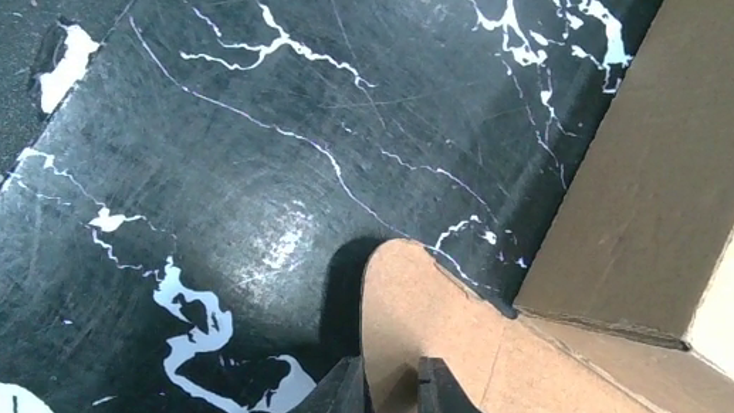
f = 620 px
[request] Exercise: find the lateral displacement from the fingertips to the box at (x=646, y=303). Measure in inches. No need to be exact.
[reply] Best guess: 2 inches to the right.
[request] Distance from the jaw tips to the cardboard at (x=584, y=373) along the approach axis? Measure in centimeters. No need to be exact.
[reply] 2 centimeters more.
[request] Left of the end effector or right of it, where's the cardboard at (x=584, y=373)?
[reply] Should be right.
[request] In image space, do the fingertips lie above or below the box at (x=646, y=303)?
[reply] The fingertips appear below the box at (x=646, y=303) in the picture.
